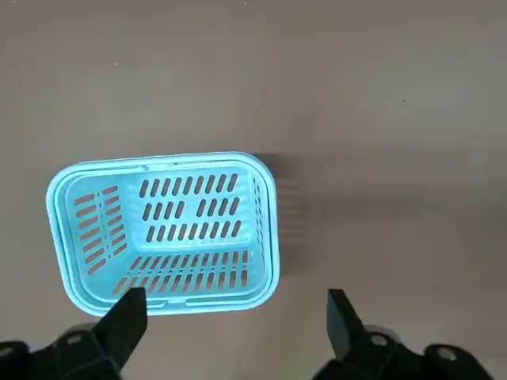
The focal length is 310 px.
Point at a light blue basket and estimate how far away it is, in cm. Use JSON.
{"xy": [180, 227], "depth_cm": 62.2}
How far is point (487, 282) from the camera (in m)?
0.646
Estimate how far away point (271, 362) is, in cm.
68.9
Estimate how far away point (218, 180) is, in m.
0.601
